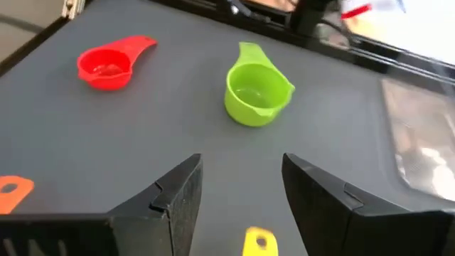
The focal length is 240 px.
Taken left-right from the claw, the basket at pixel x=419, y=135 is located 282 mm right.
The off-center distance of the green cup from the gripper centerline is 36 mm right.
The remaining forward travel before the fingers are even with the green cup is 234 mm.
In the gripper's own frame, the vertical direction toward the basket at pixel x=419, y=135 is down.
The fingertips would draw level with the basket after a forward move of 226 mm.
